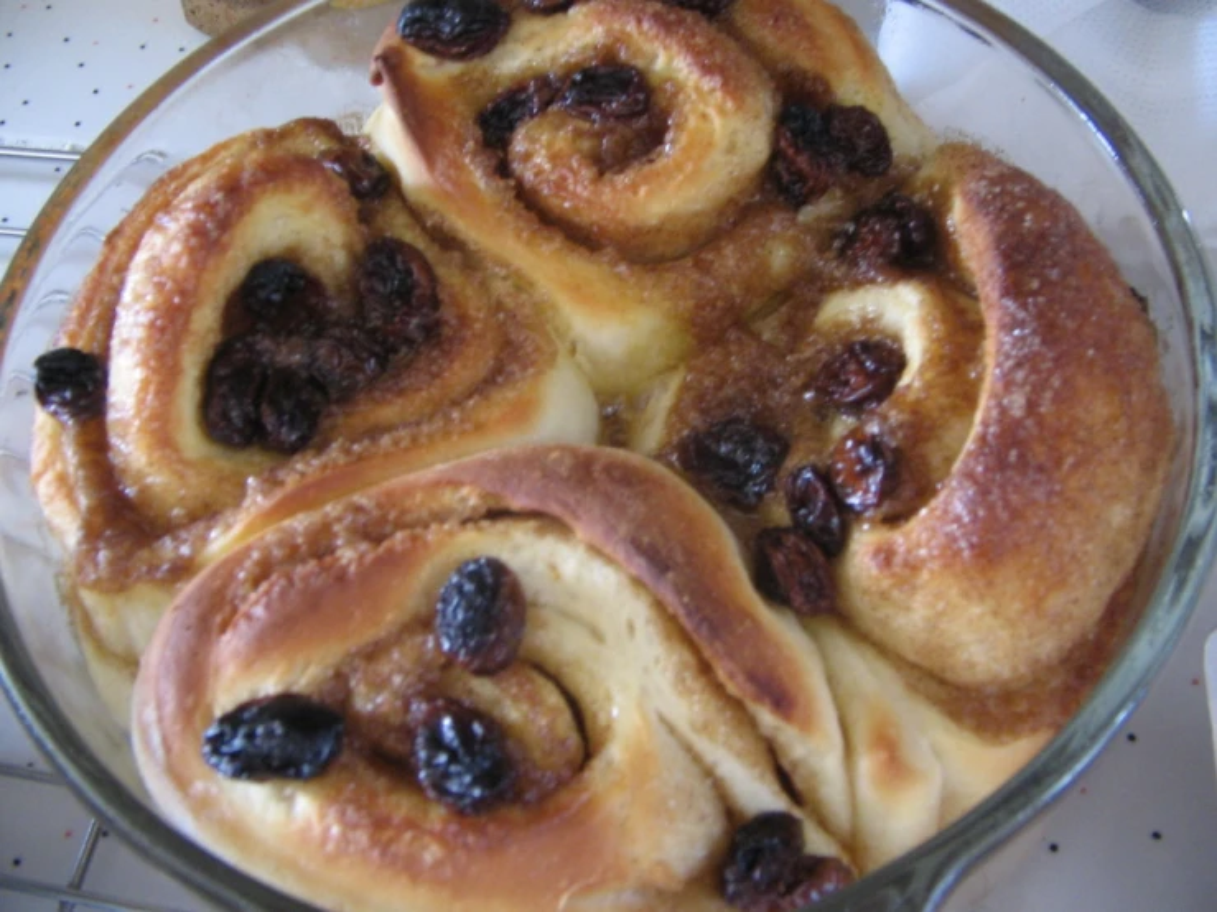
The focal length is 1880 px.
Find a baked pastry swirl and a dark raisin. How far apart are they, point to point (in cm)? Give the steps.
Baked pastry swirl: at (265, 362), depth ≈ 27.1 cm
Dark raisin: at (274, 738), depth ≈ 23.4 cm
Offset across the image ≈ 4.9 cm
Depth offset = 27.1 - 23.4 = 3.7 cm
Straight-line distance = √(offset across the image² + depth offset²) = √(4.9² + 3.7²) = 6.1 cm
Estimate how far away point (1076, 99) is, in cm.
30.2
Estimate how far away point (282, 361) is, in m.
0.270
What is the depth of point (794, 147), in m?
0.284
